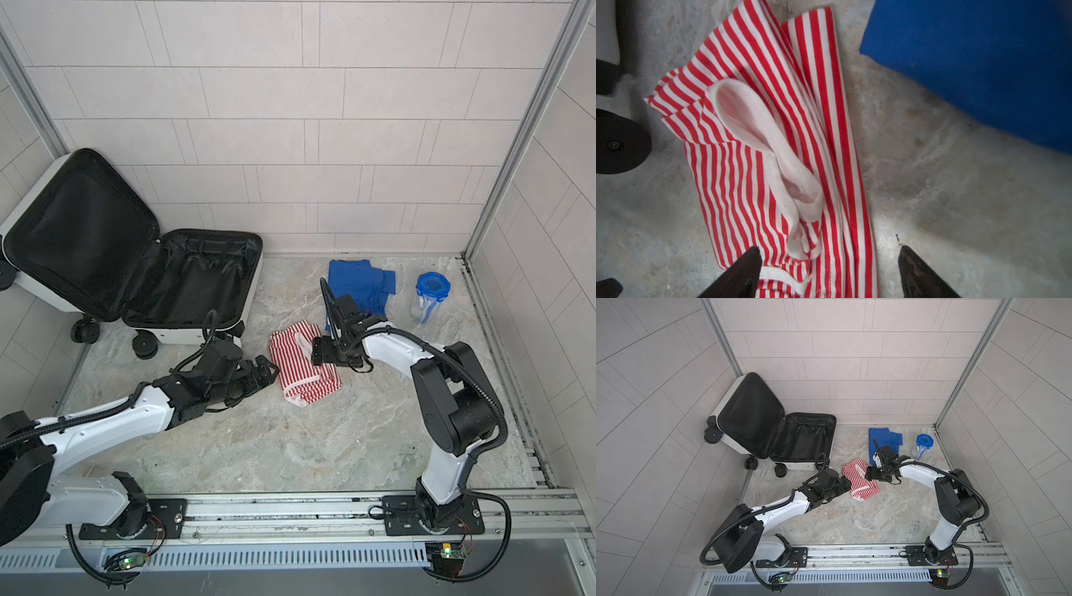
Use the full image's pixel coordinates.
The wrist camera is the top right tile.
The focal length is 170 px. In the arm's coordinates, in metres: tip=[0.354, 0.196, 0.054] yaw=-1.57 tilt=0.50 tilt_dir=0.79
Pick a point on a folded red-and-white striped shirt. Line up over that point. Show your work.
Folded red-and-white striped shirt: at (776, 155)
Going straight down, the gripper lands at: (838, 229)
Offset right in the image ≈ -0.044 m
Offset up in the image ≈ 0.051 m
Image right, in the arm's axes = (cos(yaw), sin(yaw)) = (cos(-1.57), sin(-1.57)) = (0.001, -1.000)
Image up, in the arm's axes = (-sin(yaw), cos(yaw)) = (1.000, 0.001)
Move = offset right × image right + offset up × image up = -0.044 × (0.001, -1.000) + 0.051 × (1.000, 0.001) = (0.051, 0.044) m
Goal = tip + move = (0.354, 0.196) + (0.051, 0.044) = (0.405, 0.240) m
Distance to move = √(0.051² + 0.044²) = 0.067 m
Lined up to begin with (within 0.02 m)? 0.067 ≥ 0.02, so no
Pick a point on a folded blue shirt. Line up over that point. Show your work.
Folded blue shirt: at (982, 65)
Going straight down, the gripper lands at: (838, 229)
Offset right in the image ≈ 0.069 m
Offset up in the image ≈ 0.092 m
Image right, in the arm's axes = (cos(yaw), sin(yaw)) = (cos(-1.57), sin(-1.57)) = (0.001, -1.000)
Image up, in the arm's axes = (-sin(yaw), cos(yaw)) = (1.000, 0.001)
Move = offset right × image right + offset up × image up = 0.069 × (0.001, -1.000) + 0.092 × (1.000, 0.001) = (0.092, -0.069) m
Goal = tip + move = (0.354, 0.196) + (0.092, -0.069) = (0.446, 0.127) m
Distance to move = √(0.092² + (-0.069)²) = 0.115 m
Lined up to begin with (within 0.02 m)? 0.115 ≥ 0.02, so no
